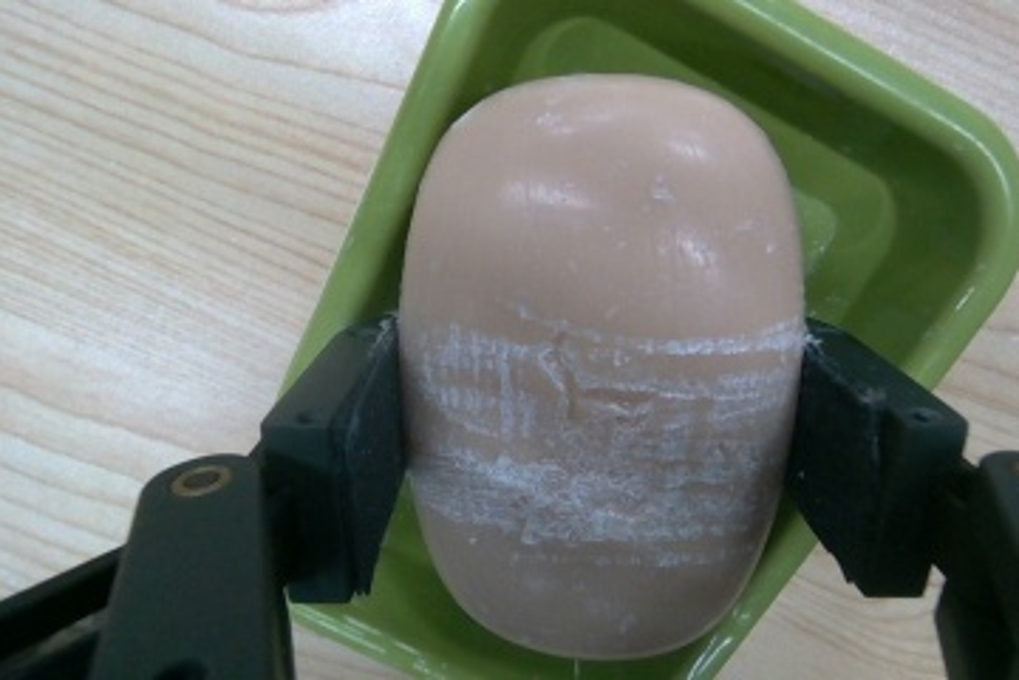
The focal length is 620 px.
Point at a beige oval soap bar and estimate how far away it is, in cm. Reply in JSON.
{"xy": [604, 327], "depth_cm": 7.5}
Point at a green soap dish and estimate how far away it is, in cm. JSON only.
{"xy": [904, 168], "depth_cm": 9.6}
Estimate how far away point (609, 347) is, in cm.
7.6
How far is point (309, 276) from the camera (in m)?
0.131
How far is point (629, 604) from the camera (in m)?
0.086
